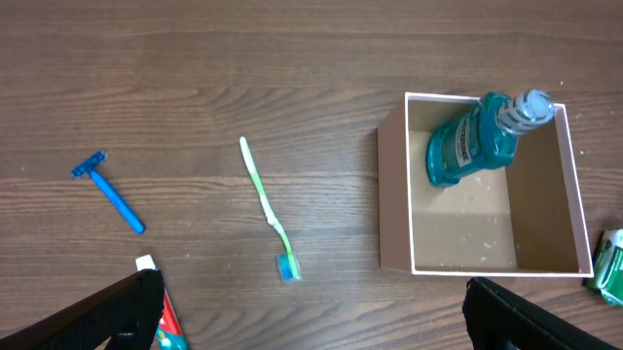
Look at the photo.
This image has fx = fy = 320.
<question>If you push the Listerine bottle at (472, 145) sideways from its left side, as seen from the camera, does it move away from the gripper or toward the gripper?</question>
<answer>Away from the gripper.</answer>
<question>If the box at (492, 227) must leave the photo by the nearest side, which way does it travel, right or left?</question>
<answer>Right.</answer>
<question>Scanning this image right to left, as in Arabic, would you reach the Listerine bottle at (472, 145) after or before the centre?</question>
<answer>Before.</answer>
